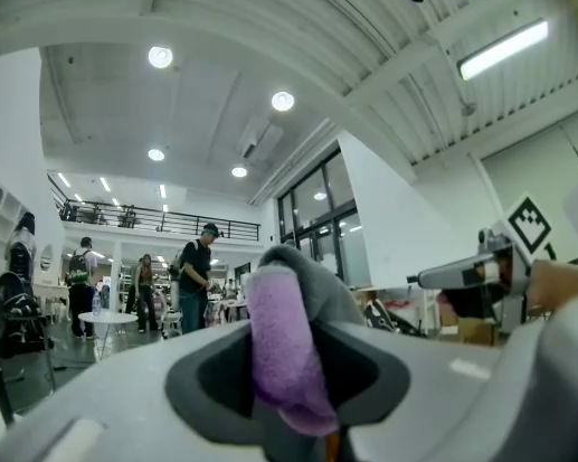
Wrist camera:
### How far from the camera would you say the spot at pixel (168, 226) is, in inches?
204.1 in

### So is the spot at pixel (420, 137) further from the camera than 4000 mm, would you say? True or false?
false

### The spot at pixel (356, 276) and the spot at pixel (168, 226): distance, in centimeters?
616.4 cm

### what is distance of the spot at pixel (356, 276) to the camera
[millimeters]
3750 mm

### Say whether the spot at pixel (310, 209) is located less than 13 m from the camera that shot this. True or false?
true

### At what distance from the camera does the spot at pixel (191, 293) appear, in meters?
1.758 m

